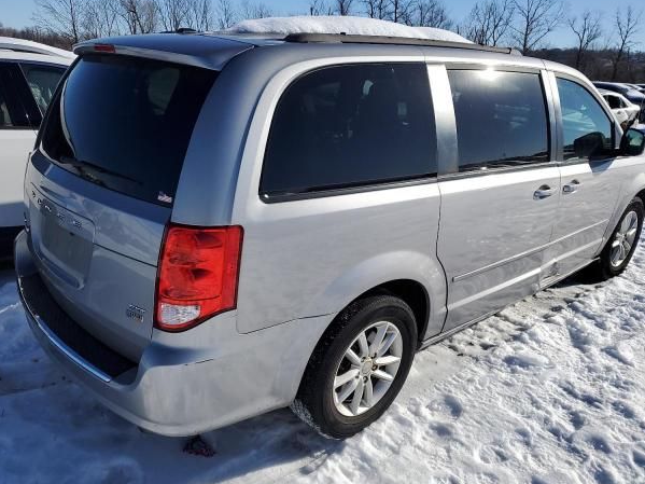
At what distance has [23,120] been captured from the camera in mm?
4142

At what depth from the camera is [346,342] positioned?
2337 mm

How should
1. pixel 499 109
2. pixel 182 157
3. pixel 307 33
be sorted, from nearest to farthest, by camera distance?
1. pixel 182 157
2. pixel 307 33
3. pixel 499 109

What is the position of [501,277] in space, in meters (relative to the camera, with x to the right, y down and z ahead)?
(1.09, 0.22, 3.17)

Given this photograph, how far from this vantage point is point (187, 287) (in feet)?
6.04

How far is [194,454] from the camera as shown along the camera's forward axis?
8.02 feet

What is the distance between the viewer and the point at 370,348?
100 inches

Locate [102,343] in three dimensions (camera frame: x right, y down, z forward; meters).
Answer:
(-0.91, 0.42, 2.18)

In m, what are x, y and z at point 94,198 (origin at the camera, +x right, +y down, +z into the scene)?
(-0.89, -0.17, 2.05)

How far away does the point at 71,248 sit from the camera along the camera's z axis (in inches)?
87.5

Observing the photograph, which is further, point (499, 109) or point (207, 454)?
point (499, 109)

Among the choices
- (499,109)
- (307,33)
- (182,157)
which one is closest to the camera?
(182,157)

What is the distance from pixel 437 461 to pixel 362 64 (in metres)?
1.86

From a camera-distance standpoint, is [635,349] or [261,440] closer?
[261,440]

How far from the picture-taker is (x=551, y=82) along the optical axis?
135 inches

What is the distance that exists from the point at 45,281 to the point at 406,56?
207 cm

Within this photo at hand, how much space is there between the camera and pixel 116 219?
1941 mm

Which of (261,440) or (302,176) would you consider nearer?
(302,176)

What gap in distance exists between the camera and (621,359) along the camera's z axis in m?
3.38

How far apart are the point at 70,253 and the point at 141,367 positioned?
672 mm

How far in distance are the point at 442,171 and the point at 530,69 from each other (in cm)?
123

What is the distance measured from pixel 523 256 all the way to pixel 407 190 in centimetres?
127

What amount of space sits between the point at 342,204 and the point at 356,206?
0.25 feet
